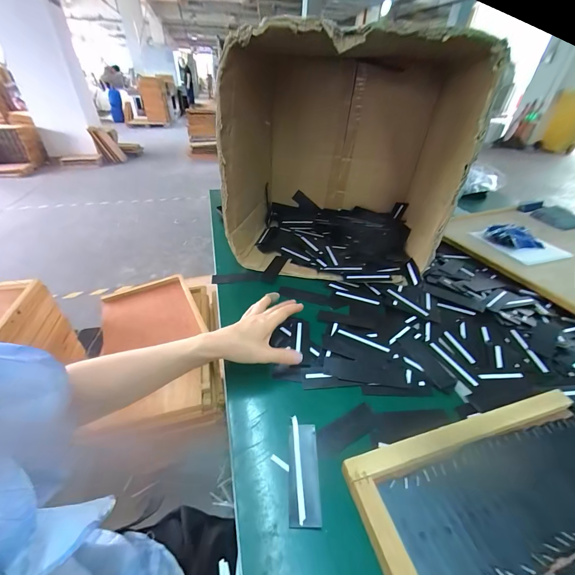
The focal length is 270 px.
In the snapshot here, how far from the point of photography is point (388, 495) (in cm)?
26.3

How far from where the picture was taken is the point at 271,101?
60.6 cm

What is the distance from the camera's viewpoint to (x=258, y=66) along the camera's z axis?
46.5cm

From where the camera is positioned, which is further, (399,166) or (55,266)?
(55,266)

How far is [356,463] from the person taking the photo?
10.77 inches

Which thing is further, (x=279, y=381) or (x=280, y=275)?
(x=280, y=275)

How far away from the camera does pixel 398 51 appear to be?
1.914 feet

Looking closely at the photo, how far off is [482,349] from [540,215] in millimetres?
744

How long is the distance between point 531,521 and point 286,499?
0.745 ft

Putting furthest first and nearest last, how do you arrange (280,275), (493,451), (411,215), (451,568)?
(411,215), (280,275), (493,451), (451,568)

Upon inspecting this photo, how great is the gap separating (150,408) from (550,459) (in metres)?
0.742

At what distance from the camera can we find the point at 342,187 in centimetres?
73.3

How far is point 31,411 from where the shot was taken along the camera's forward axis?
18.8cm

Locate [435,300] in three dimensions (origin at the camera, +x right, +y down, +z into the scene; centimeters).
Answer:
(28.0, 2.6, 51.9)

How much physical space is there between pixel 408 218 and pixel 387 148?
0.178m

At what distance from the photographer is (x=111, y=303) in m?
1.045

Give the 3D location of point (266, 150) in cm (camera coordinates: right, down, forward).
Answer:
(-5.2, -33.4, 67.4)

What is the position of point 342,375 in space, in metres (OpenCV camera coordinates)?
(0.075, 0.121, 0.376)

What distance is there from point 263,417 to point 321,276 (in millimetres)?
308

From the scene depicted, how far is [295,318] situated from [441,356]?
9.06 inches

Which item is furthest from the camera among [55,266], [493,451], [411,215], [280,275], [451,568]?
[55,266]

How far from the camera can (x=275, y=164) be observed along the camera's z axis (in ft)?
2.381

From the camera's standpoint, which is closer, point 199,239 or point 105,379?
point 105,379
